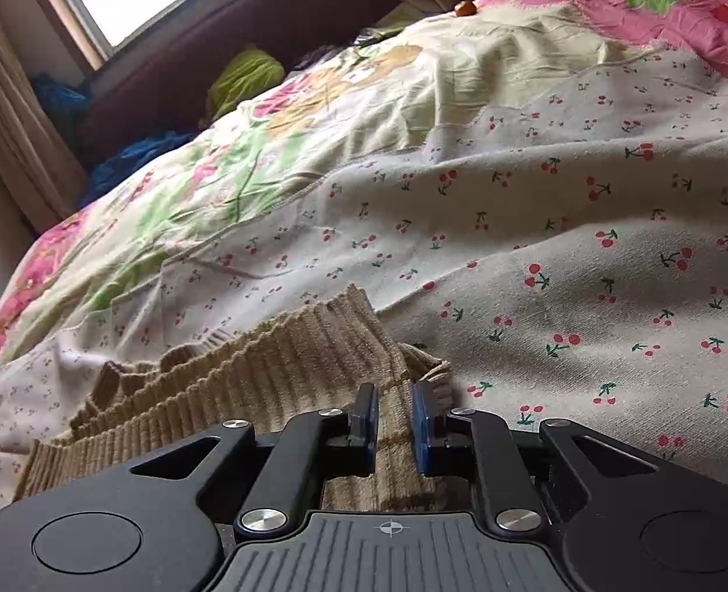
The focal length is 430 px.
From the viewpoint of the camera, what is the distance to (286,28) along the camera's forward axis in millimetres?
1589

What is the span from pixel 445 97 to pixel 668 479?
0.398m

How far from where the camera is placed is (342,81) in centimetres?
66.2

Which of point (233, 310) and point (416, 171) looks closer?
point (416, 171)

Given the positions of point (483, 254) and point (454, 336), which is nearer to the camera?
point (454, 336)

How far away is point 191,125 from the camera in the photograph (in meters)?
1.787

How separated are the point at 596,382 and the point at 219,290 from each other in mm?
314

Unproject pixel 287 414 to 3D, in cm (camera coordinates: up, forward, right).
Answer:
(-5.7, 20.2, -3.7)

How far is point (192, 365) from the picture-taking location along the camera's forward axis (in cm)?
26.0

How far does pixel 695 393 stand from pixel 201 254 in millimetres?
408

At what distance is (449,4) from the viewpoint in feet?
4.411

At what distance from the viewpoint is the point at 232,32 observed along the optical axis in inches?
62.52

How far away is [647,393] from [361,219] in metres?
0.248

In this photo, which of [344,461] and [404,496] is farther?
[404,496]

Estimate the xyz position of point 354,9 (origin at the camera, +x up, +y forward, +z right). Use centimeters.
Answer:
(120.8, 155.6, -6.1)

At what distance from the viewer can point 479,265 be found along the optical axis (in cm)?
23.9

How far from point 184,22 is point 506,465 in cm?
223.3

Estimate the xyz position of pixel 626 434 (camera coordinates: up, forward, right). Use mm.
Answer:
(-53, 137, 98)

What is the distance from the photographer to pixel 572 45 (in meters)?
0.375

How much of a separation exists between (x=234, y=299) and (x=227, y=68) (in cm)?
169.0

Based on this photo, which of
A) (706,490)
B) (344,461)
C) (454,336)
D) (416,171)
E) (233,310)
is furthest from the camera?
(233,310)

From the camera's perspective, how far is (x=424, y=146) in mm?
362

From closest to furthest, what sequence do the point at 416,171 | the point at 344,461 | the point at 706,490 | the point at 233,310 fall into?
the point at 706,490 → the point at 344,461 → the point at 416,171 → the point at 233,310
